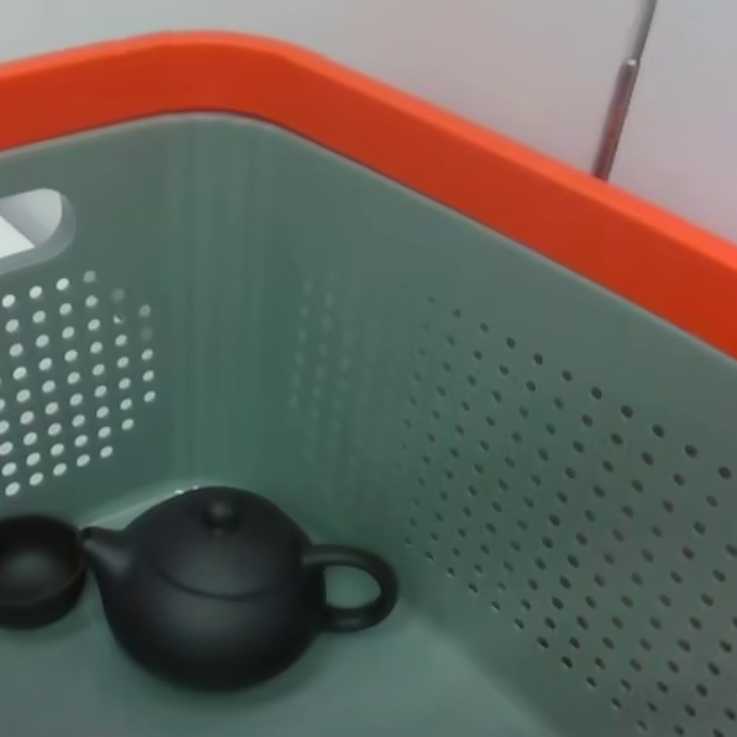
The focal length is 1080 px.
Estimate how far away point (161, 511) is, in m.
0.410
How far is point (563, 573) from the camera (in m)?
0.358
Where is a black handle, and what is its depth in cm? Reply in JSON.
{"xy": [322, 557], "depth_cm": 40.2}
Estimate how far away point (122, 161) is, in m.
0.371
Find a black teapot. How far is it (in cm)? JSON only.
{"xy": [215, 593], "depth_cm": 37.8}
